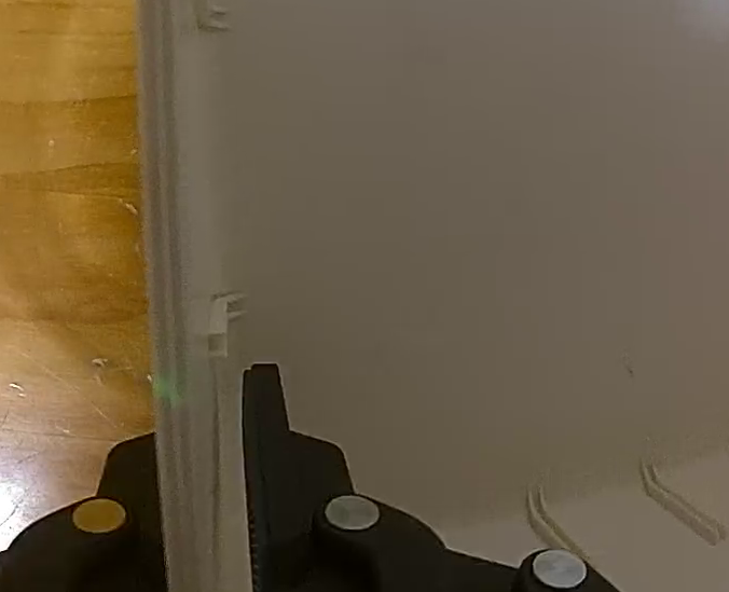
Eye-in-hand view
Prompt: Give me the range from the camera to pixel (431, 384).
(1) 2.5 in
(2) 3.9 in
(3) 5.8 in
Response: (3)

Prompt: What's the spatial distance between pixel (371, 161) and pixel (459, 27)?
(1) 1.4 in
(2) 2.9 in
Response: (1)

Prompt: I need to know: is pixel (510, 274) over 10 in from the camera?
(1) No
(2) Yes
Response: (1)

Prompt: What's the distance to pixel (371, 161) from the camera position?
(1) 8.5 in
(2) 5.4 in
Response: (2)

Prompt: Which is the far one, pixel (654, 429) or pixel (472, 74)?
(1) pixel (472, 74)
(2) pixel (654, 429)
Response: (2)

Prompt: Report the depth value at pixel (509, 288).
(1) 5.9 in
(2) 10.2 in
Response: (1)

